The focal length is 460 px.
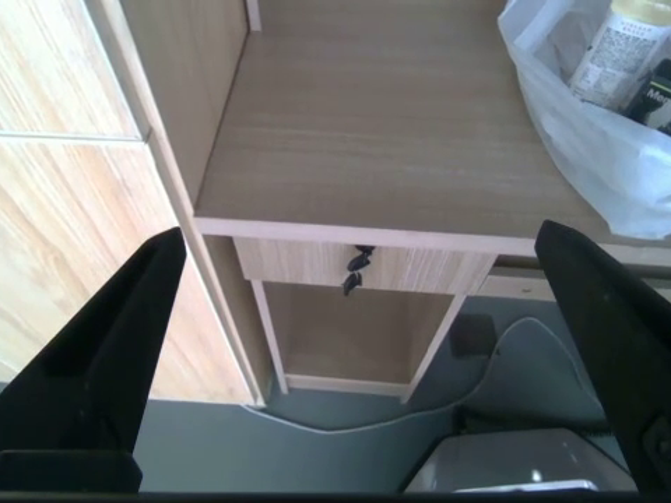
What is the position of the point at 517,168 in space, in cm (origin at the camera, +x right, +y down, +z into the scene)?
(19.7, -8.9, 50.9)

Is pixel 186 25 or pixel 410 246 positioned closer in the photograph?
pixel 186 25

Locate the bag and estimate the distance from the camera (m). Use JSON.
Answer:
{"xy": [652, 175], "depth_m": 0.394}

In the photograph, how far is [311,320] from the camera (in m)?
1.035

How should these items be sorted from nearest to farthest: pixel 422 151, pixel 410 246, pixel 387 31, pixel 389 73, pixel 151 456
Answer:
pixel 410 246 < pixel 422 151 < pixel 389 73 < pixel 387 31 < pixel 151 456

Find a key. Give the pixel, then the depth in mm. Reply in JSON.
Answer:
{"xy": [354, 268], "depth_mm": 492}

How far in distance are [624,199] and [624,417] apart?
39.7cm

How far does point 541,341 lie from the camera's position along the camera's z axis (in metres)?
1.164

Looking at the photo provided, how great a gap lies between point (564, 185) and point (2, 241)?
60.2 cm

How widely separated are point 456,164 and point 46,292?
52.9 cm

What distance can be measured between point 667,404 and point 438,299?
0.666 meters

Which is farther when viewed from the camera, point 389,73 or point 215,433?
point 215,433

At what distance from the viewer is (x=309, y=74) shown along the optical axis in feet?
1.931

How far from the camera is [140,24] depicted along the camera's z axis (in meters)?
0.316

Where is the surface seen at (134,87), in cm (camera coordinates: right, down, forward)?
(-14.6, -11.9, 33.2)

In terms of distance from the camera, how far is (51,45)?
0.946 ft

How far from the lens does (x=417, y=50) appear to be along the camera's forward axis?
2.057 feet

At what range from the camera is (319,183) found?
485 millimetres

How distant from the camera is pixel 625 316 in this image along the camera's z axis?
9.5cm
